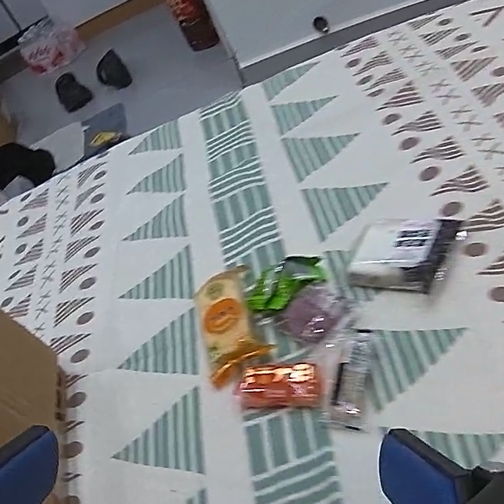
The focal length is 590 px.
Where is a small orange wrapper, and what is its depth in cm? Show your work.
Position in the image: (277, 385)
Endpoints: (238, 387), (323, 384)
Apparent span = sqrt((323 - 238)^2 + (387 - 384)^2) = 85 px
Actual span: about 5.5 cm
Depth = focal length * actual span / apparent span = 590 * 5.5 / 85 = 38.2 cm
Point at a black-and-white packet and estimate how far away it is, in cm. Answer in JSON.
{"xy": [402, 254], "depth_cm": 37.7}
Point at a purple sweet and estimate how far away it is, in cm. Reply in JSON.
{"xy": [312, 315], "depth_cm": 38.4}
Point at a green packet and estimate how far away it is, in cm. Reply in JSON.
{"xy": [284, 284], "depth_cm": 41.3}
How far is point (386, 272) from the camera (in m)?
0.385
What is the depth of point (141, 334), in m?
0.475
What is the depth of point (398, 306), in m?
0.385
